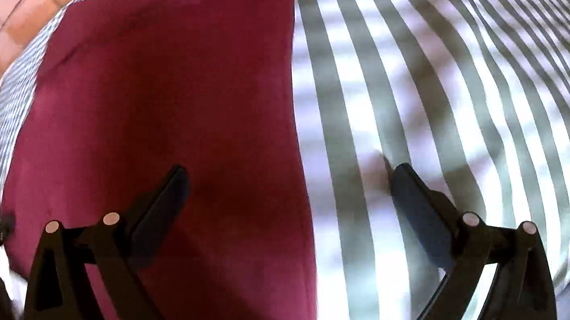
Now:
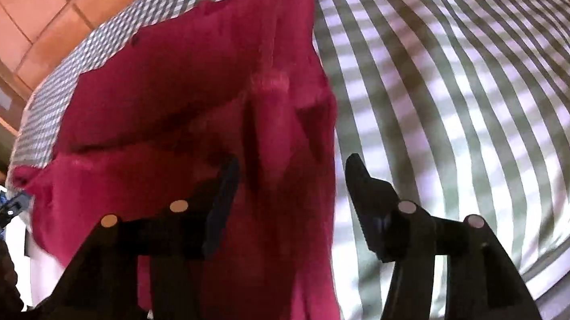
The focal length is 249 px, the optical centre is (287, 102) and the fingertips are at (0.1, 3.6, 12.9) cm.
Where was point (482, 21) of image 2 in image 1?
[508, 26]
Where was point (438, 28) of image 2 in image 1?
[466, 29]
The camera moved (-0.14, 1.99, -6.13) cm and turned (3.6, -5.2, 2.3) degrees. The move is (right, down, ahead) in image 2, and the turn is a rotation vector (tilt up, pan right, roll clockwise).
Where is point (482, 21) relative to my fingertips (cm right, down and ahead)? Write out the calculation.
In image 1: (508, 26)
Lens distortion: too large to triangulate
Estimated depth ≈ 19.1 cm
Right of the camera ≈ 20.4 cm
Down from the camera ≈ -8.5 cm
Offset = (right, down, depth) - fingertips = (20.4, -8.5, 19.1) - (0.1, 3.6, 12.9) = (20.3, -12.1, 6.2) cm
Between the fingers? no
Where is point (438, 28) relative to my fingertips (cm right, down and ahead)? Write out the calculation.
In image 1: (466, 29)
Lens distortion: too large to triangulate
Estimated depth ≈ 18.2 cm
Right of the camera ≈ 13.2 cm
Down from the camera ≈ -6.5 cm
Offset = (right, down, depth) - fingertips = (13.2, -6.5, 18.2) - (0.1, 3.6, 12.9) = (13.1, -10.1, 5.3) cm
Between the fingers? no
